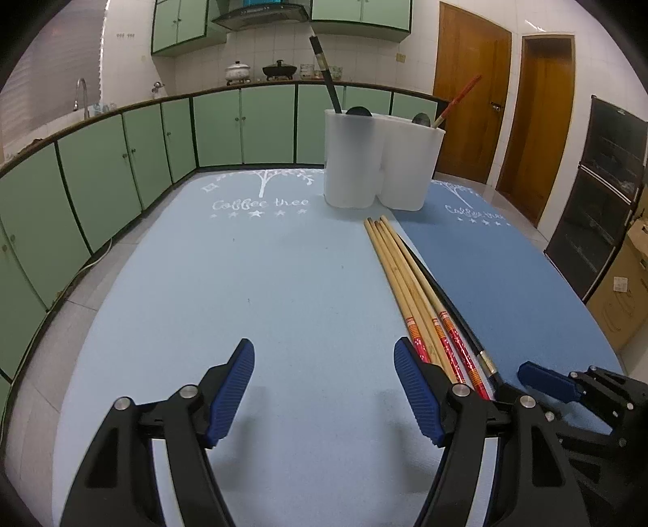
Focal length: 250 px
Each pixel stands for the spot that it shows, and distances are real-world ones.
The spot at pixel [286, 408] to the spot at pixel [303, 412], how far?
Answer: 10 millimeters.
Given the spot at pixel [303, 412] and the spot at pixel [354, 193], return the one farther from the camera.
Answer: The spot at pixel [354, 193].
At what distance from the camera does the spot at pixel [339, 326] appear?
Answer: 175 millimeters.
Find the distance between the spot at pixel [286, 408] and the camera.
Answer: 127 millimeters.
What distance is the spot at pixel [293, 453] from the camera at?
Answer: 107 millimeters.
